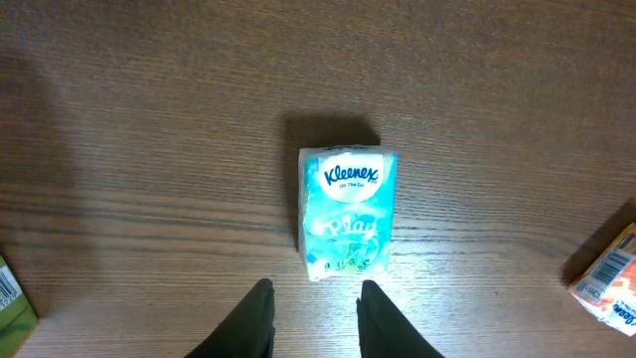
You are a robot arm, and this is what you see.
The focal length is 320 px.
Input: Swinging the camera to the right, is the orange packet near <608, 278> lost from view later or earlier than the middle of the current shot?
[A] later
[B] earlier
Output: A
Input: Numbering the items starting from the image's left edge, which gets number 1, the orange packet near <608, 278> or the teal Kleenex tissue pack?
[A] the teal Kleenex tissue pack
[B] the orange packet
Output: A
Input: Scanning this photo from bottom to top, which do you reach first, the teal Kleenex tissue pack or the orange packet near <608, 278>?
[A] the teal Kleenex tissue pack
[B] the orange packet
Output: B
